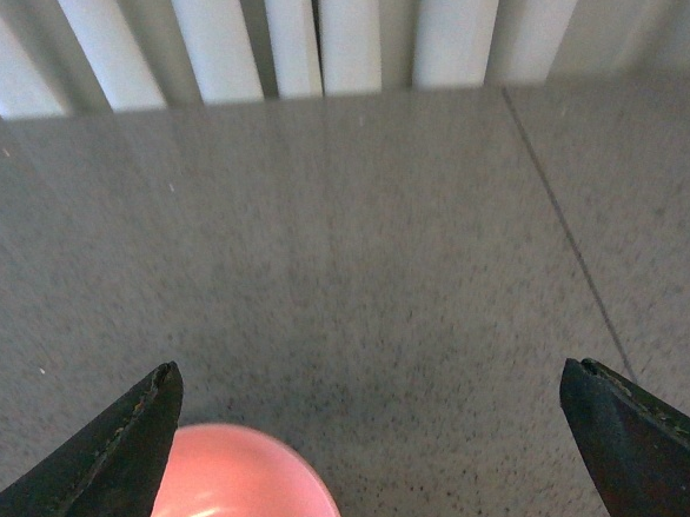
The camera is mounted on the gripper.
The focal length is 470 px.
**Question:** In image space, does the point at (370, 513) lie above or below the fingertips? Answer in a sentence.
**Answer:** The point at (370, 513) appears below the fingertips in the picture.

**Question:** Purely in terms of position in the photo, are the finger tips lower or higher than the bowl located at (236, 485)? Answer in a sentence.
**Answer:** The finger tips are higher in the photo.

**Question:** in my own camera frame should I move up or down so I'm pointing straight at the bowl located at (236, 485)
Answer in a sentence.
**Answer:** To line up on the bowl located at (236, 485), the camera view shows the gripper should go down.

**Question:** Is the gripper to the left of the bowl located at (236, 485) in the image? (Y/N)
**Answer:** N.

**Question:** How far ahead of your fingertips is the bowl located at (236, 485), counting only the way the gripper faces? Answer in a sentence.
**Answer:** The bowl located at (236, 485) lies ahead of the gripper tips, along the gripper axis, by 88 millimetres.

